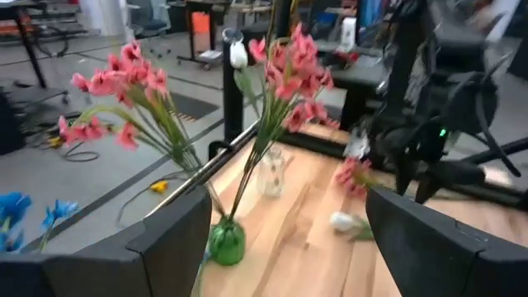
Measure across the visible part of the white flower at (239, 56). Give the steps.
True size ≈ 5.1 cm
Endpoints: (239, 42), (239, 68)
Size in pixels = 68 - 42 = 26 px
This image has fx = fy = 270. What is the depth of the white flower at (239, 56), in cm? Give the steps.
Depth = focal length × true size / size in pixels = 270 × 5.1 / 26 = 53.0 cm
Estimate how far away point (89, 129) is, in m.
0.335
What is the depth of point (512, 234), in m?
0.568
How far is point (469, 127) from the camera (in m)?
0.345
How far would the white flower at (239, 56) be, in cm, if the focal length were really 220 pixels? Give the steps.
Depth = focal length × true size / size in pixels = 220 × 5.1 / 26 = 43.2 cm
